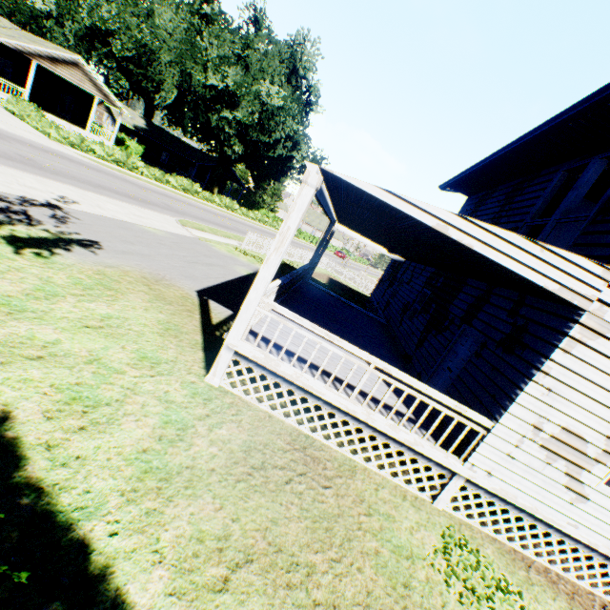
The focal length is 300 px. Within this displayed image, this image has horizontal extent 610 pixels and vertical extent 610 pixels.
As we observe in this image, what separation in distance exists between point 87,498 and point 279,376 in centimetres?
331

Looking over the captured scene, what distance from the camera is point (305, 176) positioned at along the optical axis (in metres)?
4.98

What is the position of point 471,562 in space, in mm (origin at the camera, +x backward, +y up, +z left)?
(-5066, -4283, -2763)

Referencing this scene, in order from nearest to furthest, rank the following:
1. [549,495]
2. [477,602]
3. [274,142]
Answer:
[477,602] → [549,495] → [274,142]

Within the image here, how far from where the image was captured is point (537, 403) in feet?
17.4

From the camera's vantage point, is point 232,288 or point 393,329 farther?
point 393,329

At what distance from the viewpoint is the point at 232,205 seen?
39.8 m

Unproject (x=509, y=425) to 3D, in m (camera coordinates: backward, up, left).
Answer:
(-5.43, -2.15, -3.64)

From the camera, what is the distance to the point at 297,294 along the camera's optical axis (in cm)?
1227

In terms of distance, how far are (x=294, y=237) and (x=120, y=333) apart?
52677 mm

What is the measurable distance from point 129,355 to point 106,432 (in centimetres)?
181

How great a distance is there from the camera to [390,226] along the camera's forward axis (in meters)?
7.49

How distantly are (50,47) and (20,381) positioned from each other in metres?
36.7

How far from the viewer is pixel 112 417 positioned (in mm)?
4230

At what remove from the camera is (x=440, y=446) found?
620 cm

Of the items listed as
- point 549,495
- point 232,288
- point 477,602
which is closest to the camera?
point 477,602

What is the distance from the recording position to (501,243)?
486 cm

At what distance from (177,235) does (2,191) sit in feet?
21.4

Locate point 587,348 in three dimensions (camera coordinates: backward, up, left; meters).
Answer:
(-5.01, -0.71, -4.64)

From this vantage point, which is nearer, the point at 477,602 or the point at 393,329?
the point at 477,602

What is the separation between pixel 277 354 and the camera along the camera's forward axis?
20.9 ft

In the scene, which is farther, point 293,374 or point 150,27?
point 150,27

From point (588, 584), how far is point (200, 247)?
16.6 m
